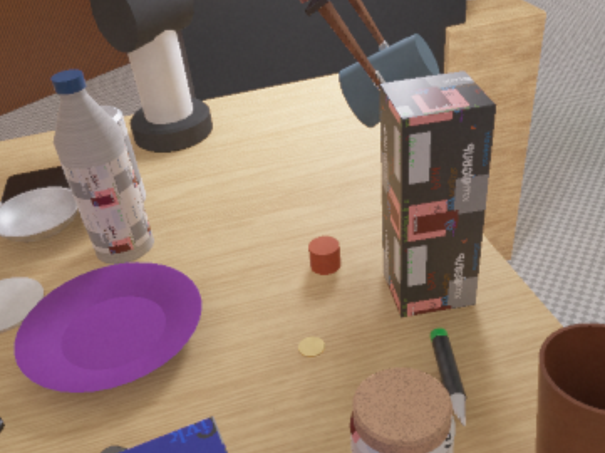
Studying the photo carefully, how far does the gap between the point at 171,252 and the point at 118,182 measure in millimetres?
104

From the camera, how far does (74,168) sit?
0.646 metres

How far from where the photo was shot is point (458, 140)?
1.636 feet

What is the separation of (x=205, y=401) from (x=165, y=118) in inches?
19.83

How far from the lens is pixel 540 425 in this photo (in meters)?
0.423

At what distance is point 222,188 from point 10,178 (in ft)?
1.020

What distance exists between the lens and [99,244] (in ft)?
2.304

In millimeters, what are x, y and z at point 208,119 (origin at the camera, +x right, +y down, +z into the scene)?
(-139, -156, 946)

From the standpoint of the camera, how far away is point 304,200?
786 mm

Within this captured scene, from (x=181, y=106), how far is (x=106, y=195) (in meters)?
0.295

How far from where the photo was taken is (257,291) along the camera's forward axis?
0.652m

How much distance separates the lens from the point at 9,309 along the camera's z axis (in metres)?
0.660

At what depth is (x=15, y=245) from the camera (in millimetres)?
766

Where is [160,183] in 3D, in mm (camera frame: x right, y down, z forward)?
(-192, -57, 855)
